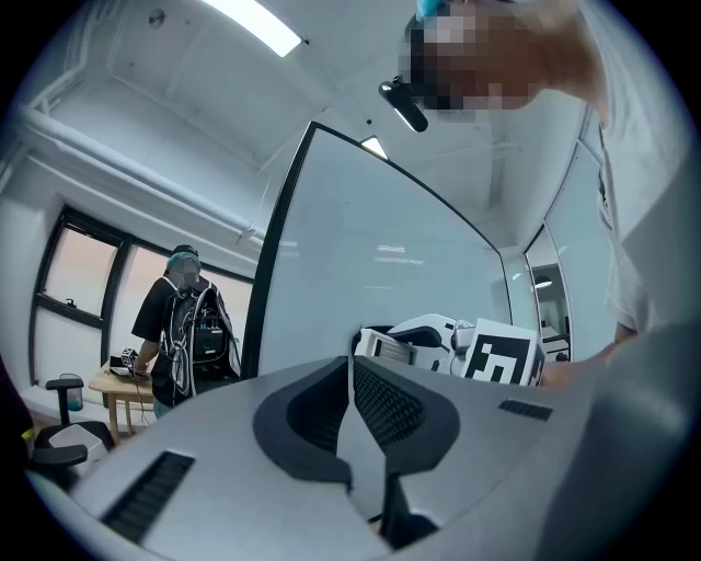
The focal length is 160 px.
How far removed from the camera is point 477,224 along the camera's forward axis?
2.576m

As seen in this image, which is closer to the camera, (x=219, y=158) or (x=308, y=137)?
(x=308, y=137)

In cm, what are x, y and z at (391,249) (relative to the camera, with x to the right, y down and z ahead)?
(7.9, -6.0, 31.7)

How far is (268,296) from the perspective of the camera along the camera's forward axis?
7.64 inches

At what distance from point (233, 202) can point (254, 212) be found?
242 mm

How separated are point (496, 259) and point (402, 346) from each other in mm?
927

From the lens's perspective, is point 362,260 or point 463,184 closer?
point 362,260

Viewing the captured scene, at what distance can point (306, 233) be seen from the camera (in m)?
0.236

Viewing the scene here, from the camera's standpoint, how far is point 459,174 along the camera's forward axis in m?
1.863

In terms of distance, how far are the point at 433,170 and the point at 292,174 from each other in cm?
242.9

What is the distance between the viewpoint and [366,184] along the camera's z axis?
1.073ft

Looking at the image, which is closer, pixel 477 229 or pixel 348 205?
pixel 348 205

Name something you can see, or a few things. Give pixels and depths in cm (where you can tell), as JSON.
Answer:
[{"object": "board", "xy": [360, 264], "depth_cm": 27.2}, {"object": "backpack", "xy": [181, 329]}]

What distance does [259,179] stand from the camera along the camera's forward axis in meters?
1.637

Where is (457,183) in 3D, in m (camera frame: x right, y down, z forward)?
(1.571, -1.431, 2.007)

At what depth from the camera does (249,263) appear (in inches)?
58.50

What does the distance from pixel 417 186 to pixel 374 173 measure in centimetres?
17.8

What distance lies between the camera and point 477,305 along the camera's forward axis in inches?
18.83
